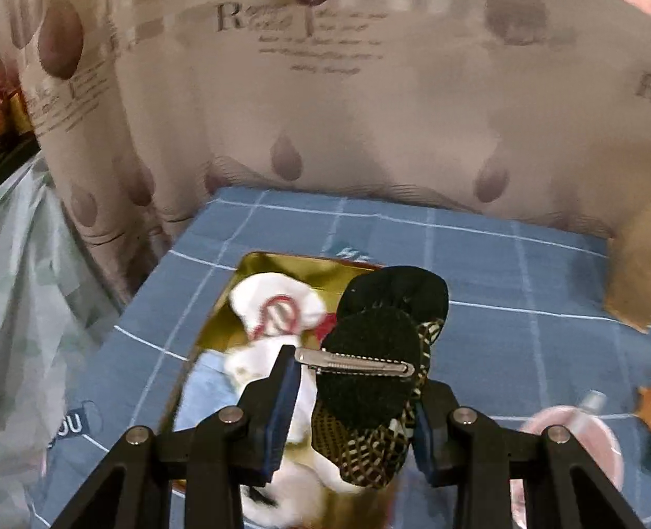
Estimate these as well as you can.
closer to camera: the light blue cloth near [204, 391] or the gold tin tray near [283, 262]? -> The light blue cloth is in front.
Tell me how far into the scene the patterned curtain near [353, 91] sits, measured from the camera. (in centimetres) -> Somewhere near 33.5 cm.
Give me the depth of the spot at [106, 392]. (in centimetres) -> Roughly 25.1 cm from the viewpoint.
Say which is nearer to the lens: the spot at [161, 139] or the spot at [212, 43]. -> Closer: the spot at [212, 43]
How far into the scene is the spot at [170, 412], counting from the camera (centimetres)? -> Maybe 20.5 cm.
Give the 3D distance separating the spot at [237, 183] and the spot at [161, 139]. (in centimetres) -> Around 14.6 cm, point to point.
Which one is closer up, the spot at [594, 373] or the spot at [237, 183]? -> Should be the spot at [594, 373].
